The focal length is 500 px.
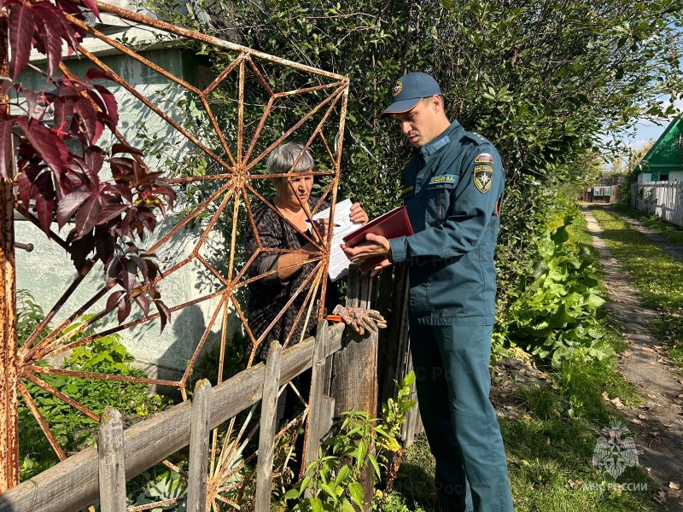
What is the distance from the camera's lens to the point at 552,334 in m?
5.00

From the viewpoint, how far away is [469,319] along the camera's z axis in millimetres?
2393

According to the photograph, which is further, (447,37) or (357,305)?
(447,37)

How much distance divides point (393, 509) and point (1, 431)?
7.41ft

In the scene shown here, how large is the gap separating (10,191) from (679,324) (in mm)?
7251

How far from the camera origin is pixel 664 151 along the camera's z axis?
3166 centimetres

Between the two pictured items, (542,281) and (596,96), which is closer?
(596,96)

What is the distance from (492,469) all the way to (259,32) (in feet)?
10.8

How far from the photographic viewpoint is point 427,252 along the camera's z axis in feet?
7.56

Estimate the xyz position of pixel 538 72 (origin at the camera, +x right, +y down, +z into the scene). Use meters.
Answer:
(1.55, -1.45, 3.96)

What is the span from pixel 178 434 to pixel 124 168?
79 centimetres

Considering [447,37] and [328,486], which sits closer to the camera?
[328,486]

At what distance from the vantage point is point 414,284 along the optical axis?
256cm

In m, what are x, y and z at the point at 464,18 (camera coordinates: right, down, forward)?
(0.88, -1.71, 3.64)

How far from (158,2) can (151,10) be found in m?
0.11

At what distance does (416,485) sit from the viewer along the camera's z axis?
3074 millimetres

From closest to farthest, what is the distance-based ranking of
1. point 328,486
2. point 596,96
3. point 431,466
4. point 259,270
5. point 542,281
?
point 328,486, point 259,270, point 431,466, point 596,96, point 542,281

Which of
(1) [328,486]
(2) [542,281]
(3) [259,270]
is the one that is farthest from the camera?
(2) [542,281]

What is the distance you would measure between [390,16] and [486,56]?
2.46ft

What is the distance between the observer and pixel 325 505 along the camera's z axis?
6.98 feet

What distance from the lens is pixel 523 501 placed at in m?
2.96

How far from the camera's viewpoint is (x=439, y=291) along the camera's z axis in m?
2.45

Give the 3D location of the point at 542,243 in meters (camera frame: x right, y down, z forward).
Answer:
(2.16, -0.13, 5.41)
